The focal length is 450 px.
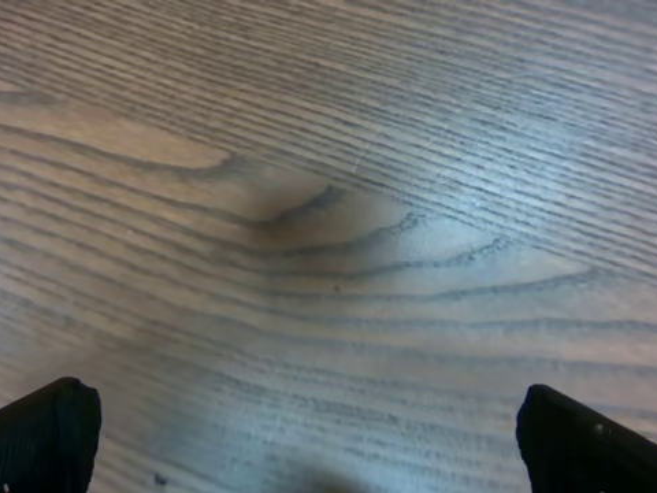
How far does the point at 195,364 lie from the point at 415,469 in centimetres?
9.0

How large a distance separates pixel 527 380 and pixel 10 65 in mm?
233

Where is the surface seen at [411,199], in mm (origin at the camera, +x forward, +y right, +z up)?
(160, 29, 17)

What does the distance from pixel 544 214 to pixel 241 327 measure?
115mm

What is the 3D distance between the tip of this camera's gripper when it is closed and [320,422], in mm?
75

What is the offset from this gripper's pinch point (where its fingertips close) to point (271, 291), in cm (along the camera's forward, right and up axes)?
(7.1, -1.5, 1.7)

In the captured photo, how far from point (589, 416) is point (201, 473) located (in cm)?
14.2

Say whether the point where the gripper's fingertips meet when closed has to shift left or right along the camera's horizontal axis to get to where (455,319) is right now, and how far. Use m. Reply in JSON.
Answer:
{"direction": "right", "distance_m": 0.051}

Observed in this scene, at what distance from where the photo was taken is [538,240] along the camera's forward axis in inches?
6.15

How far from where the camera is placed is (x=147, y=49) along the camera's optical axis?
0.167 meters

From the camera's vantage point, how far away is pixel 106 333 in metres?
0.173

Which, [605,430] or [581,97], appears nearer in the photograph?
[605,430]

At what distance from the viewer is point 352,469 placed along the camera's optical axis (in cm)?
16.3

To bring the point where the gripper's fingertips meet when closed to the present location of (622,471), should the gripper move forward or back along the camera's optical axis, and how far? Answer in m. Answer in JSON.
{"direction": "back", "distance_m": 0.026}

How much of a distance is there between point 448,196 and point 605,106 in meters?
0.060

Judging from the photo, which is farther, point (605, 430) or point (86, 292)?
point (86, 292)

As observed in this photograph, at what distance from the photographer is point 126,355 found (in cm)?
17.2

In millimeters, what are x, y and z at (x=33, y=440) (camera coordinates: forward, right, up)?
(75, -52, -34)

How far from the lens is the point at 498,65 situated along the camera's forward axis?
0.515 ft

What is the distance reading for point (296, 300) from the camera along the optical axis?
165 millimetres

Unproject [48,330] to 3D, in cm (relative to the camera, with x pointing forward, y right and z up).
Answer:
(17.6, -11.5, -3.5)

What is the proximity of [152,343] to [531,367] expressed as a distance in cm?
14.0

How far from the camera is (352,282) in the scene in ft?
0.534

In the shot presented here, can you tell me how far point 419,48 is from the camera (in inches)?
6.27
